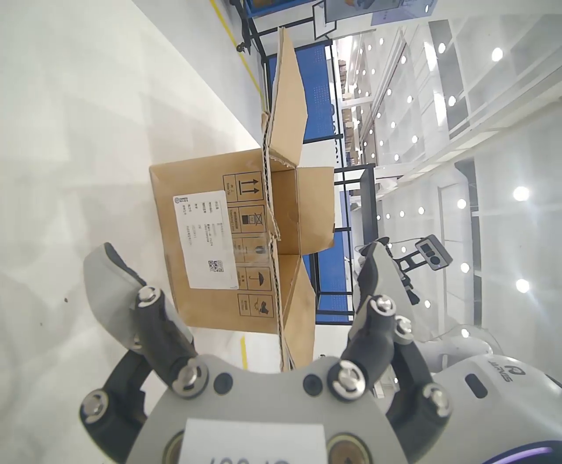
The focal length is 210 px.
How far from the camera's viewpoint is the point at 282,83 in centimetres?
22.8

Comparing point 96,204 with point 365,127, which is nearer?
point 96,204

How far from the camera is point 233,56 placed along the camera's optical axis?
2.213 meters

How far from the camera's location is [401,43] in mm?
3845

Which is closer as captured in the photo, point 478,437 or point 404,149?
point 478,437

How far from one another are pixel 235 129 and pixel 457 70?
5.662m

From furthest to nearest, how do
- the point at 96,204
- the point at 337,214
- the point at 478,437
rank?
the point at 337,214 > the point at 478,437 > the point at 96,204

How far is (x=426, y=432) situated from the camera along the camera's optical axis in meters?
0.054

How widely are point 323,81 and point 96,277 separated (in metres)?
3.791

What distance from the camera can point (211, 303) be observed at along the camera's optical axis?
0.278 metres

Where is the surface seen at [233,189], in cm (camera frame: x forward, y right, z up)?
(24.9, -4.1, 5.4)

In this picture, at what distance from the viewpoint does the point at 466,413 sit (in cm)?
34.1

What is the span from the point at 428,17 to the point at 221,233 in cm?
454.2

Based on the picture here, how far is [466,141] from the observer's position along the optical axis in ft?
12.573

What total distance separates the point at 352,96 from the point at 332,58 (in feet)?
6.631

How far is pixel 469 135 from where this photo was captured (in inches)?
145.84

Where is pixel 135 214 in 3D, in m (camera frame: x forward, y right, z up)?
(0.244, -0.157, 0.025)

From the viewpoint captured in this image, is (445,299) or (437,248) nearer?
(437,248)

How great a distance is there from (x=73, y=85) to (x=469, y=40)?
5.829 meters

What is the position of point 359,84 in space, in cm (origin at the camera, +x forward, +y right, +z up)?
(451.5, 202.9, 336.6)

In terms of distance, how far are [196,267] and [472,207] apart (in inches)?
231.62

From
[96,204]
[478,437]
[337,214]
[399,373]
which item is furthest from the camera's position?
[337,214]

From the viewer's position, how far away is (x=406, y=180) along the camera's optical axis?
5130 millimetres
